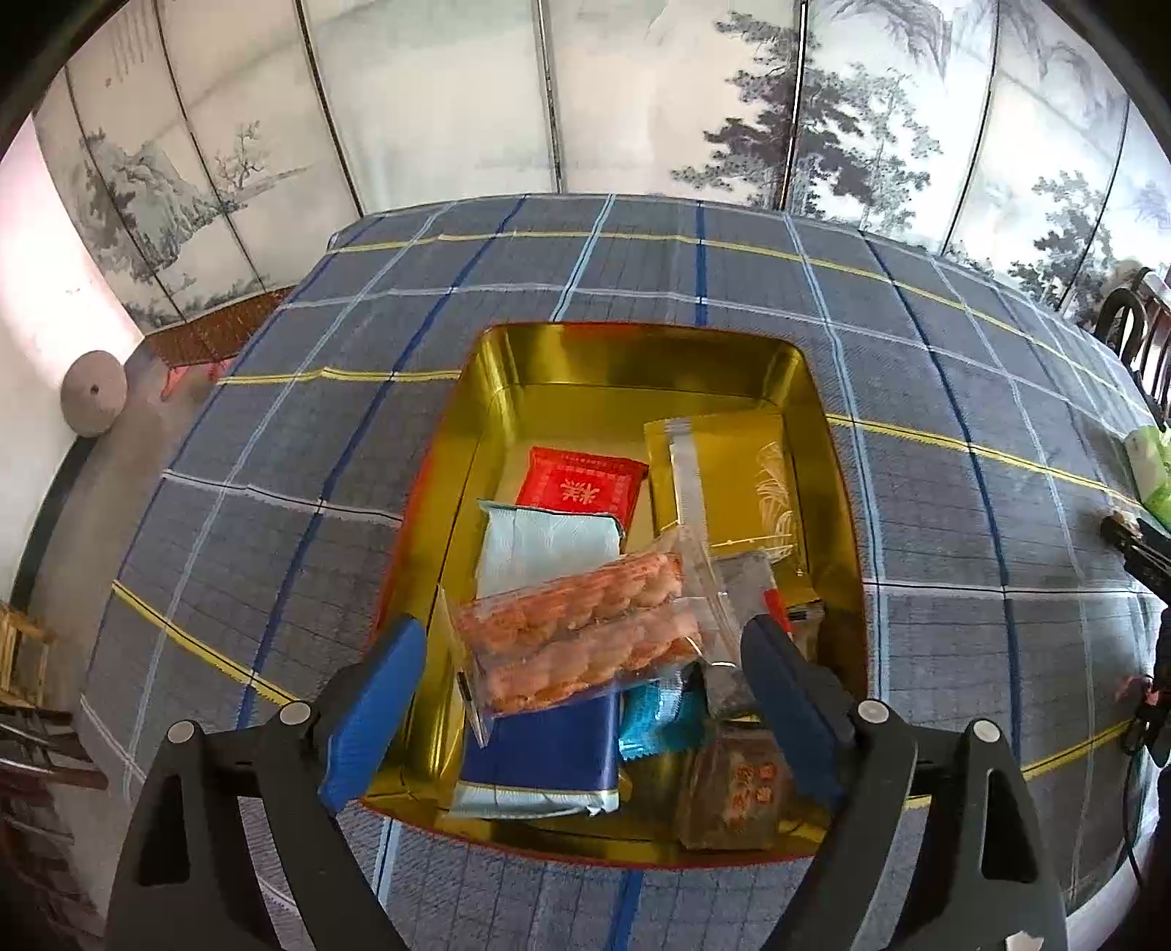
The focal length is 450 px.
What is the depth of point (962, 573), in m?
0.183
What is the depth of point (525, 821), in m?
0.142
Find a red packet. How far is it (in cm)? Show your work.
Pixel: (563, 480)
Edges: (527, 470), (637, 497)
Size in the image = √((637 - 527)² + (497 - 470)²) = 113 px
True size ≈ 5.4 cm
Distance = focal length × true size / size in the image = 450 × 5.4 / 113 = 21.5 cm
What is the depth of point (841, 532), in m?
0.160
